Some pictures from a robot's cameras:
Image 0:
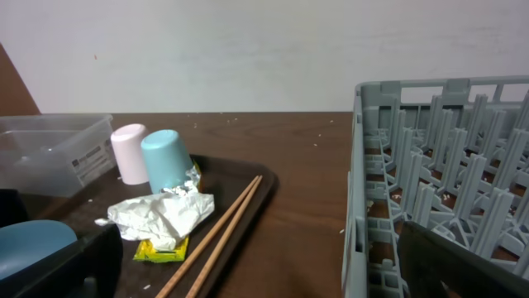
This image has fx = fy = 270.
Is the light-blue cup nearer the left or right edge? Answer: left
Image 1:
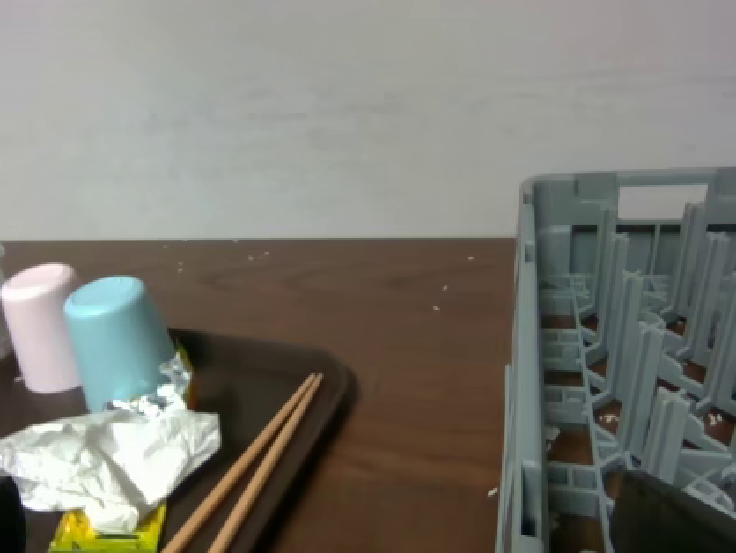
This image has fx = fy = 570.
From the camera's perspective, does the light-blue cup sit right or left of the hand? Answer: left
